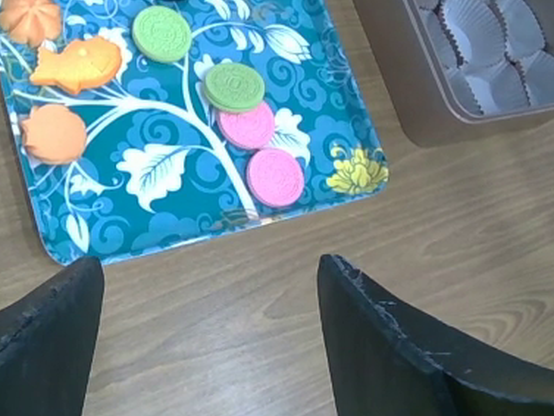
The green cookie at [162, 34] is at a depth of four hundred seven millimetres.
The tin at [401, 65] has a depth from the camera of four hundred eighty-five millimetres.
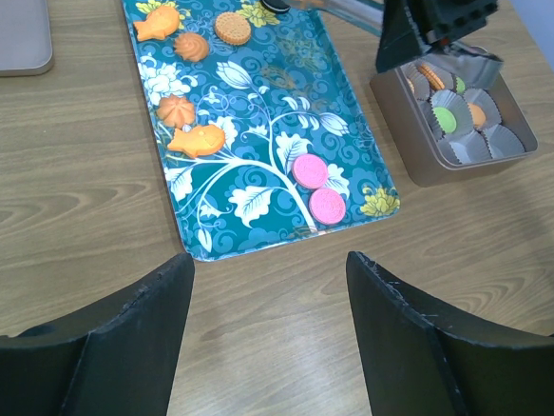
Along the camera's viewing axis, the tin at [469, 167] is four hundred sixty-one millimetres out.
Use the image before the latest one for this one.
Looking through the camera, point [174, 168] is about three hundred eighty-eight millimetres away.
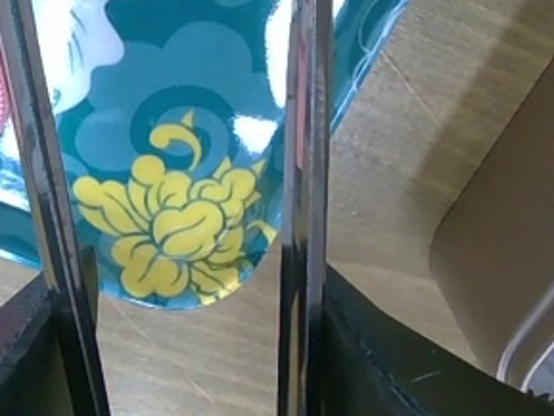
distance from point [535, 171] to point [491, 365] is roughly forty-seven millimetres
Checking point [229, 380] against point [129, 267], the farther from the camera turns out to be point [229, 380].
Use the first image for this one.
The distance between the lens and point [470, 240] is four hundred ninety-six millimetres.
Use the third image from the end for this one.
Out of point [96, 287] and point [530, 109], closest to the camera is point [96, 287].
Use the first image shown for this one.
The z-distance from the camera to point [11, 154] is three hundred forty-four millimetres.
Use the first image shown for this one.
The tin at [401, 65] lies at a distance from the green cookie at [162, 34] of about two hundred one millimetres.
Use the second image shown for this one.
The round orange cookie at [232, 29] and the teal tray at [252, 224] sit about two hundred fifty-eight millimetres from each other.
